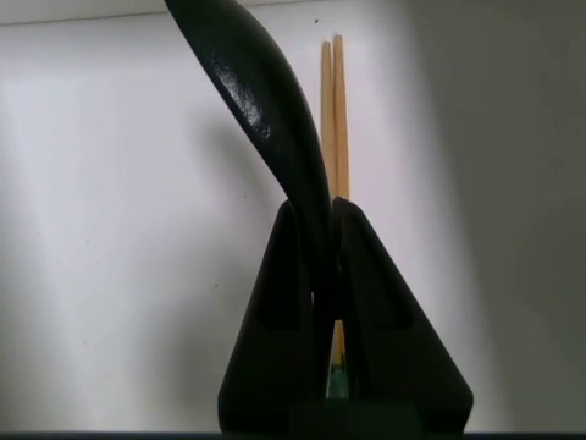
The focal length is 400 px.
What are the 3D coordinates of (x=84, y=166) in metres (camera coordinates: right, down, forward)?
(-0.088, -0.022, 0.168)

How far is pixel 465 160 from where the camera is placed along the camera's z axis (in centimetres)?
21.2

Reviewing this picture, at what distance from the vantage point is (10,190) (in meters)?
0.17

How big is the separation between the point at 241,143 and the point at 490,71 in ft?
0.47

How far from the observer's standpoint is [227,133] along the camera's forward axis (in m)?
0.18

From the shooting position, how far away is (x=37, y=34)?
167 millimetres

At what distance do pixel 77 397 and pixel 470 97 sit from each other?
0.24 meters

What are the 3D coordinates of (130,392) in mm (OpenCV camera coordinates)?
(-70, 74, 170)

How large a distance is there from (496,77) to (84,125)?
208 millimetres

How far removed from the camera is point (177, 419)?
17.0cm

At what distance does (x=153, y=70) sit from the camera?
17.2 centimetres

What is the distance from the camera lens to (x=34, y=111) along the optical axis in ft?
0.55

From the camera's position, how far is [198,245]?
0.574 feet

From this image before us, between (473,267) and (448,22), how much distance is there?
134 millimetres
